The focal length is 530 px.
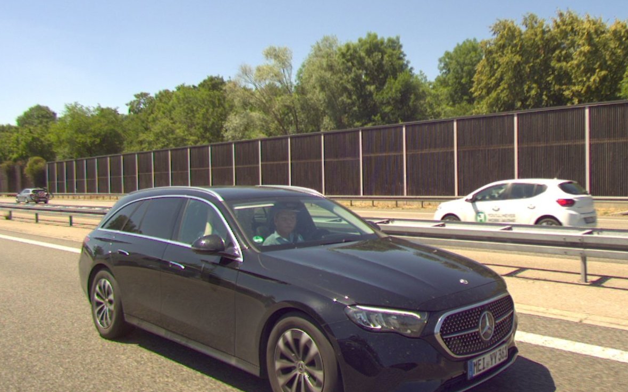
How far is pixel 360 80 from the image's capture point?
174 feet

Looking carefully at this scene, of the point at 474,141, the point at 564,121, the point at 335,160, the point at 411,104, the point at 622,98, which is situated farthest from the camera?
the point at 411,104

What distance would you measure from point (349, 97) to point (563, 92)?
1103 inches

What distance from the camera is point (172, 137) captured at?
6592 cm

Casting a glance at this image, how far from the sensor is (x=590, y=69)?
1069 inches

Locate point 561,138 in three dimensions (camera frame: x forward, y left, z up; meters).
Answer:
(26.52, -13.04, 2.95)

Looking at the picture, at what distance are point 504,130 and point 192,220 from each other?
2512 centimetres

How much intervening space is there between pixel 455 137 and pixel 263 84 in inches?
1177

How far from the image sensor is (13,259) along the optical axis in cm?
1202

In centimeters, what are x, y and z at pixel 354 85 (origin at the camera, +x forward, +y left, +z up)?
(5409, -429, 1110)

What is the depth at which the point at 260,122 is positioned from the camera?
66.3m

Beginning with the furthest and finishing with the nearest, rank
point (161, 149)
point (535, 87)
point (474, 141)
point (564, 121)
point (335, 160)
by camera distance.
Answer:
point (161, 149), point (335, 160), point (474, 141), point (535, 87), point (564, 121)

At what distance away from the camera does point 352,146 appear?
38.1 meters

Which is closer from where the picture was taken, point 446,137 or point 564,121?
point 564,121

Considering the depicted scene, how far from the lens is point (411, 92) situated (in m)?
52.3

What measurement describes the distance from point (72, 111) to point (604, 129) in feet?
256

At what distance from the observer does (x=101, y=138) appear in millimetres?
78409

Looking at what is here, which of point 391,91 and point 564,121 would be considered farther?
point 391,91

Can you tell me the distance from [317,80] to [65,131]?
43.7 meters

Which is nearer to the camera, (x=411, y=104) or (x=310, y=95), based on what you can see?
(x=411, y=104)

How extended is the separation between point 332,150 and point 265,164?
8374 millimetres

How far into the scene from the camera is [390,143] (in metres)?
35.4

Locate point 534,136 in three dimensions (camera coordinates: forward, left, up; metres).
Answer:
(27.67, -12.01, 3.18)
